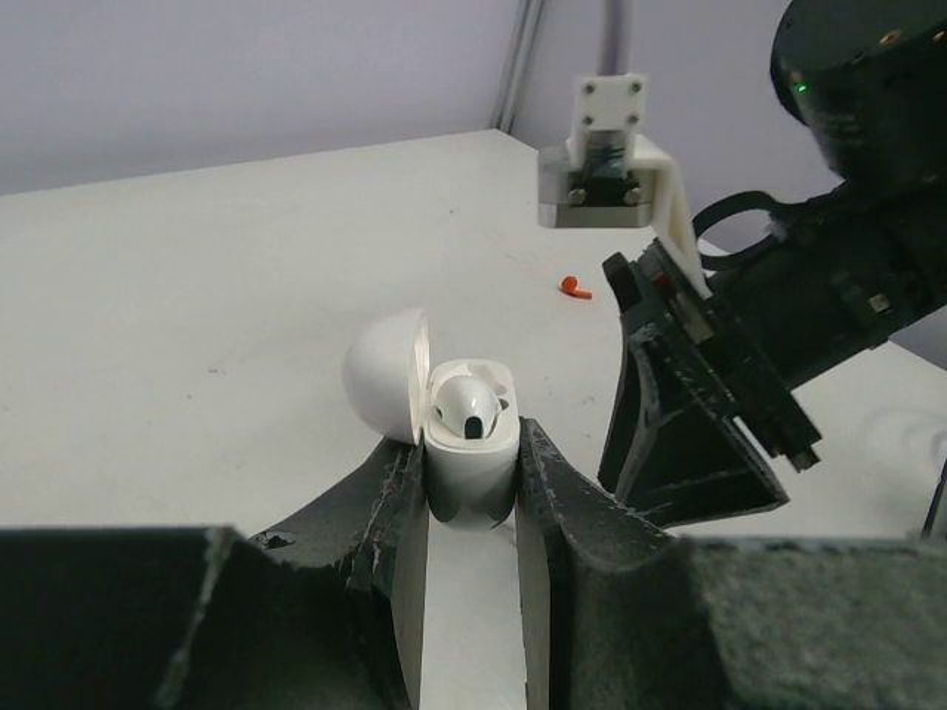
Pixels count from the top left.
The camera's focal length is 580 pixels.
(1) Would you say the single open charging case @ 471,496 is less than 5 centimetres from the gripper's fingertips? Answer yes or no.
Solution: yes
